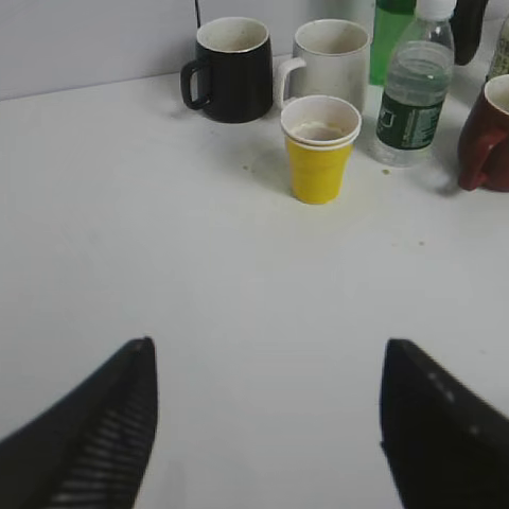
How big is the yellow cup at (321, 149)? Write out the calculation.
Real size ~ 10.0 cm
Edges: (321, 95), (321, 203)
Apparent size = 203 - 95 = 108 px
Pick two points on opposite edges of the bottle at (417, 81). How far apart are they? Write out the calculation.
Real size ~ 5.6 cm
Edges: (388, 75), (448, 88)
Apparent size = sqrt((448 - 388)**2 + (88 - 75)**2) = 61 px
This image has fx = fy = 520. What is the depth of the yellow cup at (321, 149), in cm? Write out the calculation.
Distance from the camera = focal length * real size / apparent size = 520 * 10.0 / 108 = 48.1 cm
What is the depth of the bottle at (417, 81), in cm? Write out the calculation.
Distance from the camera = focal length * real size / apparent size = 520 * 5.6 / 61 = 47.7 cm
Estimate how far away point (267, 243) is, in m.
0.474
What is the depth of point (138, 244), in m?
0.475
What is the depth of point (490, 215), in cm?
49.5
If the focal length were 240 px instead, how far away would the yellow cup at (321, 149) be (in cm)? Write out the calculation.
Distance from the camera = focal length * real size / apparent size = 240 * 10.0 / 108 = 22.2 cm
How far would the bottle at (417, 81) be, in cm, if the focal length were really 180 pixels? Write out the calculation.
Distance from the camera = focal length * real size / apparent size = 180 * 5.6 / 61 = 16.5 cm
